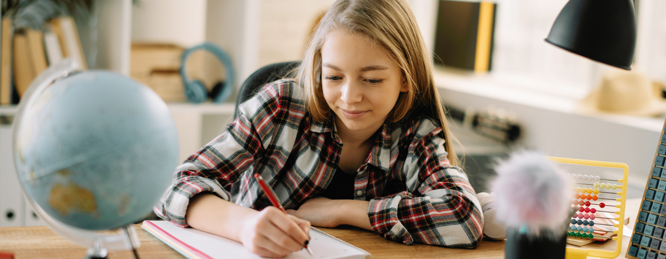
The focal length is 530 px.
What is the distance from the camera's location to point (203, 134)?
8.00ft

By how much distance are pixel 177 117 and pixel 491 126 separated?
1.65 meters

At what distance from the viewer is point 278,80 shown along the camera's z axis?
122 centimetres

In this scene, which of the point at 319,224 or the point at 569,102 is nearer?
the point at 319,224

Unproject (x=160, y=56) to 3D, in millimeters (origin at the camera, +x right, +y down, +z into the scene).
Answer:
(-703, -300, 2152)

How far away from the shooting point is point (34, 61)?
1.91 metres

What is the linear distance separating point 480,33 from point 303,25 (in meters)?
1.13

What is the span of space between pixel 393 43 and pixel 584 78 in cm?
221

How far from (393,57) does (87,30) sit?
5.18 feet

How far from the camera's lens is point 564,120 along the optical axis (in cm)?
249

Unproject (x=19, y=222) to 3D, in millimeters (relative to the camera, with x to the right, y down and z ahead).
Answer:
(-1159, 343, 1953)

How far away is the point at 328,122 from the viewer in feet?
3.71

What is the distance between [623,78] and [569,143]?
38 centimetres

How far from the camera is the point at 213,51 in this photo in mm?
2176

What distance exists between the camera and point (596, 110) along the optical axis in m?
2.40

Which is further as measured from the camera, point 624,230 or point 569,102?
point 569,102

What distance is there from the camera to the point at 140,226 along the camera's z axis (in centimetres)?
89

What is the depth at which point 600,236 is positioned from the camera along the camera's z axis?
2.91 feet

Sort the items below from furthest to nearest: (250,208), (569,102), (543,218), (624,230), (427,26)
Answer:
(427,26), (569,102), (624,230), (250,208), (543,218)

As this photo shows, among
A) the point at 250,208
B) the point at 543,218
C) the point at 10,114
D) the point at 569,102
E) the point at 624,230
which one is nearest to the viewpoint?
the point at 543,218

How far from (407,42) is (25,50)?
1.52 meters

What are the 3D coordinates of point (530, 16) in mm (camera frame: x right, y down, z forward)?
(1181, -675, 3150)

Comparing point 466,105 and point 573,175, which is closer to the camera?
point 573,175
